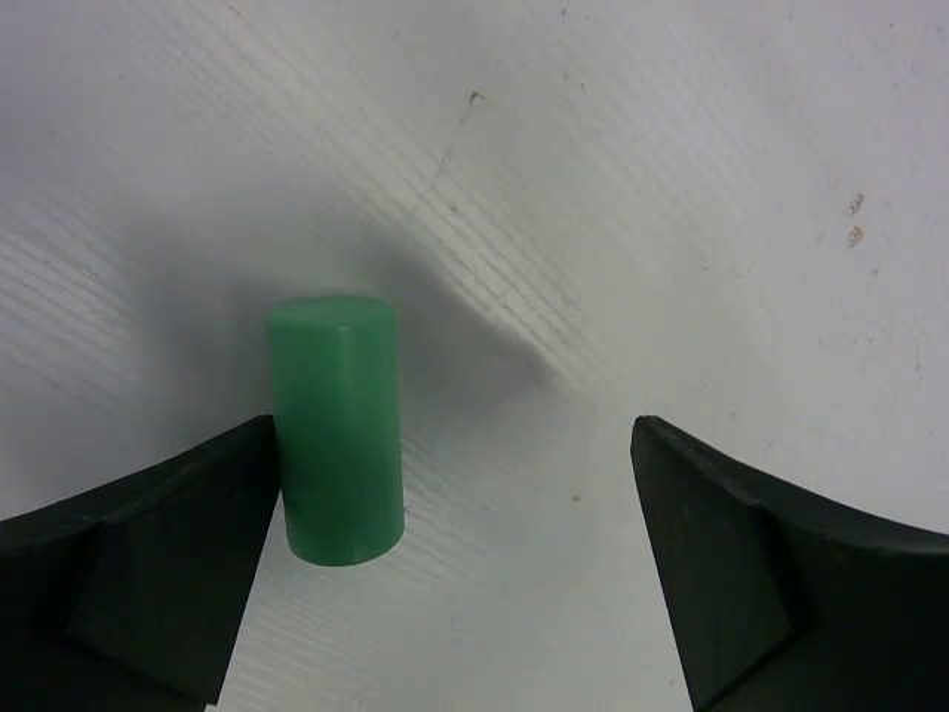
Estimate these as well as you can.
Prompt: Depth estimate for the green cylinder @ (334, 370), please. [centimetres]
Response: 12.2

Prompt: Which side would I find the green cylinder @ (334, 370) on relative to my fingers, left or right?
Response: left

